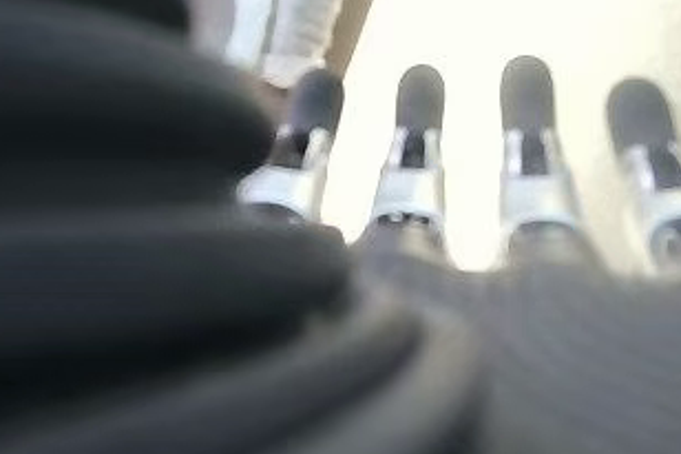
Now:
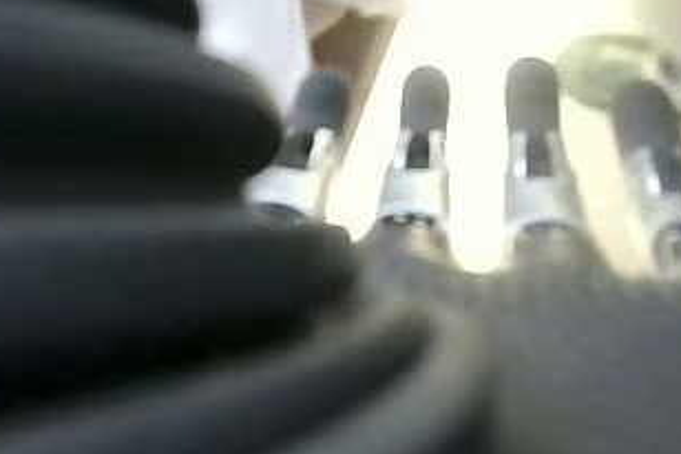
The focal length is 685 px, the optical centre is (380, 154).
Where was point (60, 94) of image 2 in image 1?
on the gripper
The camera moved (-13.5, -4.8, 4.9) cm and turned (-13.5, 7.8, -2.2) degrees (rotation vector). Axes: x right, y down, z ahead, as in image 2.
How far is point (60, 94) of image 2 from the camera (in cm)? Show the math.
Match in image 1: it moves with the camera, so can't triangulate
Estimated depth: about 6.5 cm
